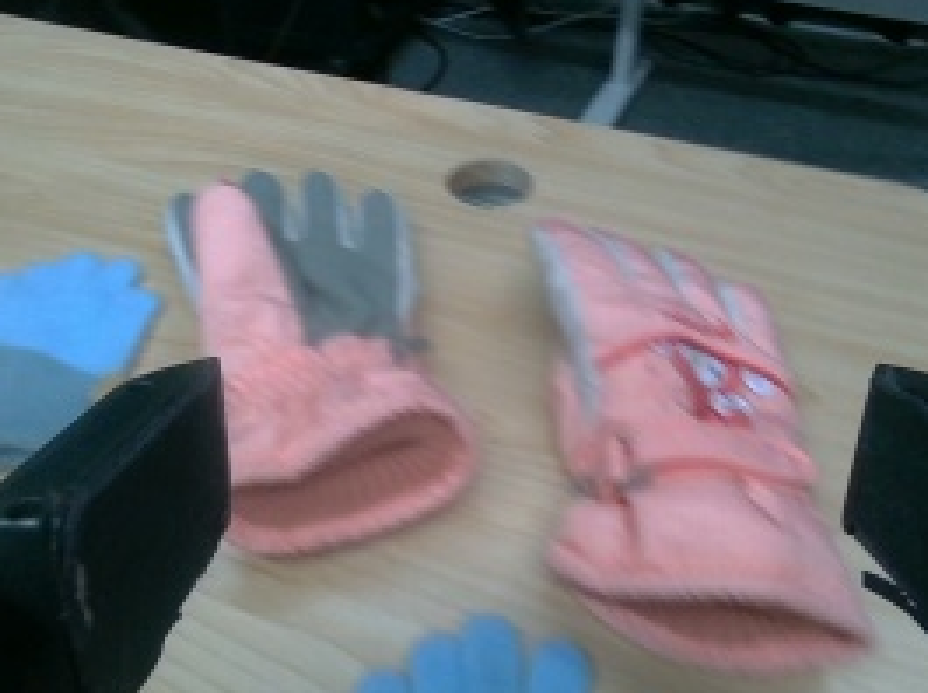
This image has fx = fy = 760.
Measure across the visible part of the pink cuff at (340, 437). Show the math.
Real span: about 7.4 cm
Edge pixels: (323, 344), (360, 537)
Span in pixels = sqrt((360 - 323)^2 + (537 - 344)^2) = 197 px
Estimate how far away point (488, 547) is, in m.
0.280
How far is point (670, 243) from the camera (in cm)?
40.2
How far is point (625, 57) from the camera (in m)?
1.644
